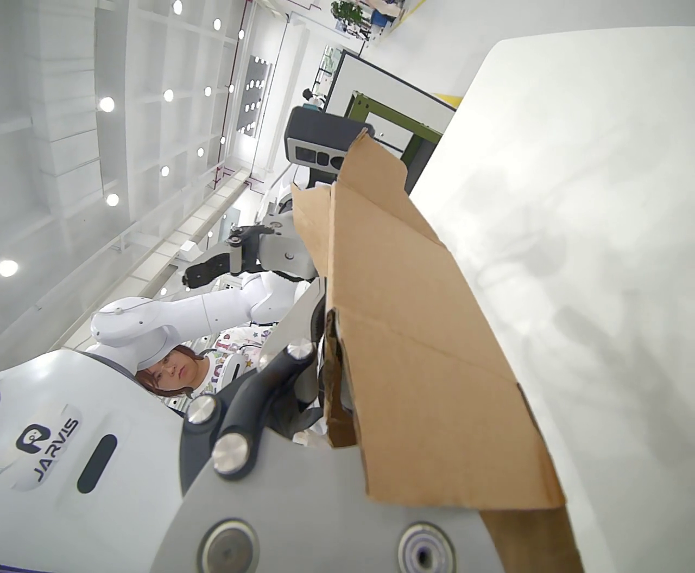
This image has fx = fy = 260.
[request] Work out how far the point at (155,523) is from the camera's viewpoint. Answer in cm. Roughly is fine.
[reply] 31 centimetres
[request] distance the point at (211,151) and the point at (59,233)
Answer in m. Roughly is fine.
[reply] 3.79 metres
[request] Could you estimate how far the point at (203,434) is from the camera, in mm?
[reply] 64 millimetres
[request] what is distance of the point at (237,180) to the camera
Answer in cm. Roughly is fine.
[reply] 649 centimetres
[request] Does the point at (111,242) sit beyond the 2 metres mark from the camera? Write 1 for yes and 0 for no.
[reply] 1
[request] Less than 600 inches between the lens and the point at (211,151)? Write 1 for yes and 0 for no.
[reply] 1
